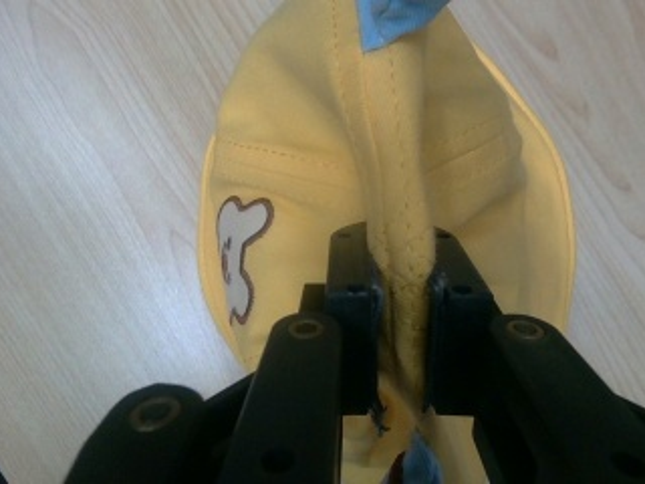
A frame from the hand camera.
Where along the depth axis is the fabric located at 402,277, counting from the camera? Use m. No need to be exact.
Roughly 0.09 meters.
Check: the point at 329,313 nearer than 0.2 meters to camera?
Yes.
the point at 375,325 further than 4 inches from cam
No.
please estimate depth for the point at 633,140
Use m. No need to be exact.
Roughly 0.24 meters.
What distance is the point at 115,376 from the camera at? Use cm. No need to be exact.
Roughly 22 centimeters.
